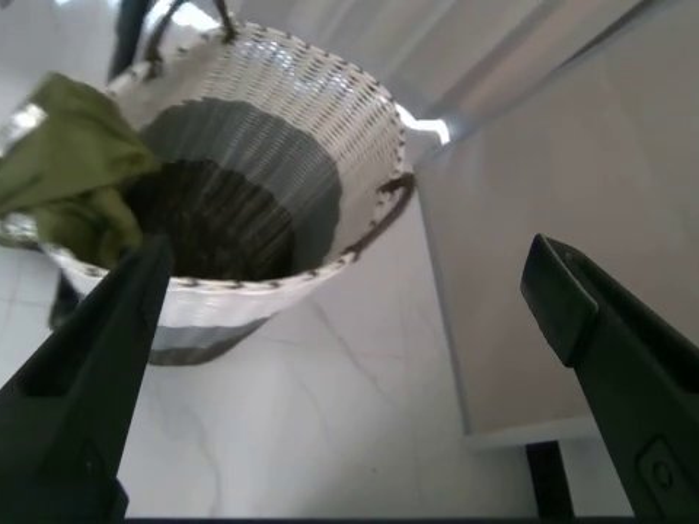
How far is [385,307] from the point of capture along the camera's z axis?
3.803 ft

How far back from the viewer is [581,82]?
1.153 metres

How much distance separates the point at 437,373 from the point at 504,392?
0.514 ft

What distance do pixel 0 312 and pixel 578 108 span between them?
1.246 metres

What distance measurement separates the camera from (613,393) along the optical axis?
14.0 cm

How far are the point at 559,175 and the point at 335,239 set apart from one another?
0.678m

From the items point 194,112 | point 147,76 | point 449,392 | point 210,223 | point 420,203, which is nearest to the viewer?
point 147,76

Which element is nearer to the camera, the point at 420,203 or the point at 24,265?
the point at 24,265

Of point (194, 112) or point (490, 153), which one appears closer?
point (194, 112)

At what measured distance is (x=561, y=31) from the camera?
1.234m

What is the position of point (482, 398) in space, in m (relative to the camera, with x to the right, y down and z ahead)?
(0.312, 0.321, 1.141)

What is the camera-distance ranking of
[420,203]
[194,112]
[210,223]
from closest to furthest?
[194,112] → [210,223] → [420,203]

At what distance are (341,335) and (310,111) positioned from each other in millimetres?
504

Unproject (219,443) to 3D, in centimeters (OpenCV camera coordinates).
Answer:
(-23.1, 31.9, 81.5)

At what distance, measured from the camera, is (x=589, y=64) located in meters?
1.153

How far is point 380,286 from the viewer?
1.181 metres

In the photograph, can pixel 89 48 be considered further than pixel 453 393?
No

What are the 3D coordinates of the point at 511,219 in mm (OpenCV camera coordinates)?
(395, -106, 1192)

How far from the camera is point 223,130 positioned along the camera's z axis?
2.508ft

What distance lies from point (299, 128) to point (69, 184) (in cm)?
46.5

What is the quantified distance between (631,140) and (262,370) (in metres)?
0.888

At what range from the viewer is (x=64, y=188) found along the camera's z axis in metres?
0.365

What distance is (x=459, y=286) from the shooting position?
4.116ft
